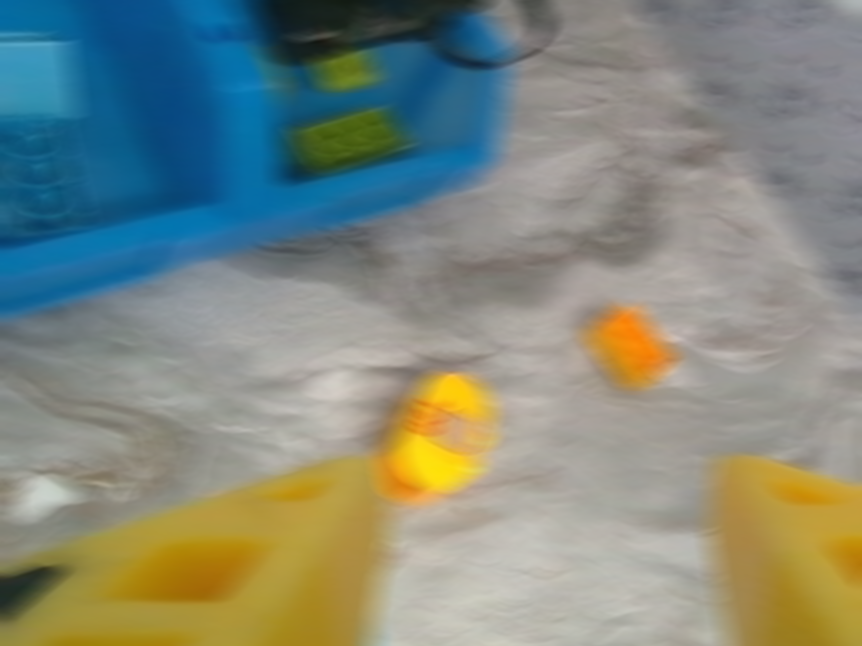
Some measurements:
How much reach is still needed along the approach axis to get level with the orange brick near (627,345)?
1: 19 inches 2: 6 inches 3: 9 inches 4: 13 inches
4: 13 inches
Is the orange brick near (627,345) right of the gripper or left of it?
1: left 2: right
2: right
